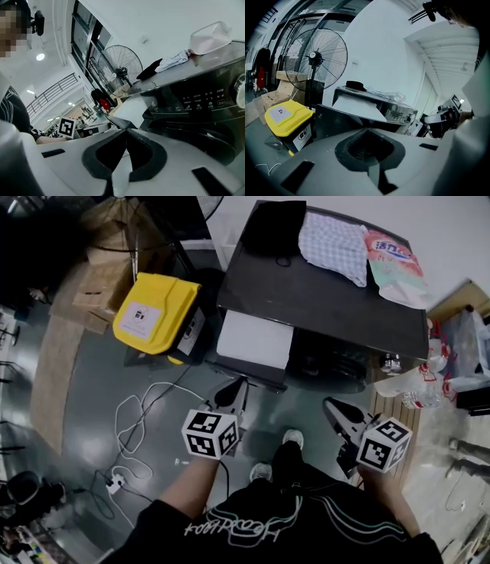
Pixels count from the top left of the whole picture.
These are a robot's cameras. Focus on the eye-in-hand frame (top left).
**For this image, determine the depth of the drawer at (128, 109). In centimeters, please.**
Maybe 30.6 cm.

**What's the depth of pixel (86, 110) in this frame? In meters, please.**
Close to 5.288 m.

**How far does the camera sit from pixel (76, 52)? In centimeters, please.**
The depth is 301.8 cm.

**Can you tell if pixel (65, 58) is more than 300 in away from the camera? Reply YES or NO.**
NO

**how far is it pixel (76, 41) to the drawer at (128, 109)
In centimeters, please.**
The distance is about 454.7 cm.

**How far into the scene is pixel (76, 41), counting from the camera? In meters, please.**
2.680 m or so.

